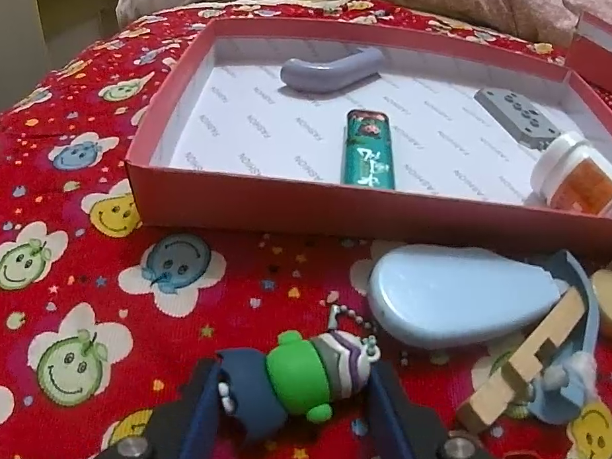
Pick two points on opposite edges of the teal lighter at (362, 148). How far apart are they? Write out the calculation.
True size ≈ 2.2 cm
Edges: (345, 147), (391, 150)
Apparent size = √((391 - 345)² + (150 - 147)²) = 46 px
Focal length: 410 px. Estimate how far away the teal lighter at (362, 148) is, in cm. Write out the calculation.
Depth = focal length × true size / apparent size = 410 × 2.2 / 46 = 19.6 cm
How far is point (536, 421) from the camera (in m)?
0.115
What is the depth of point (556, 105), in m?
0.257
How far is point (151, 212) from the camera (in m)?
0.157
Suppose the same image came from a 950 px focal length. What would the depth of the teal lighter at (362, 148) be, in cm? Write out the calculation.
Depth = focal length × true size / apparent size = 950 × 2.2 / 46 = 45.4 cm
